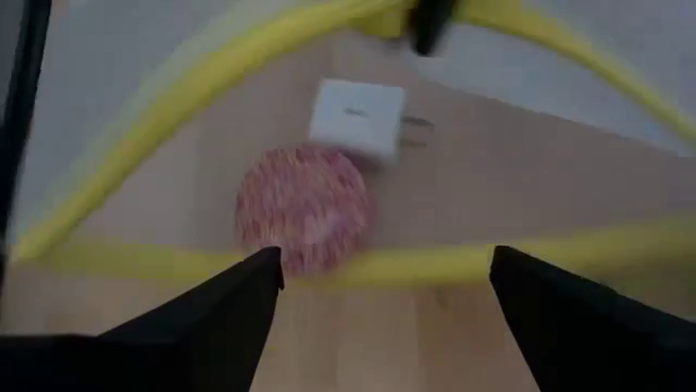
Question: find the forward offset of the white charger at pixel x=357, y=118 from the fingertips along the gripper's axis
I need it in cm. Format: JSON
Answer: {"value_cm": 11.6}

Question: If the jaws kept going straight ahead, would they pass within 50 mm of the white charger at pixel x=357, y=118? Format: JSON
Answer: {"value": true}

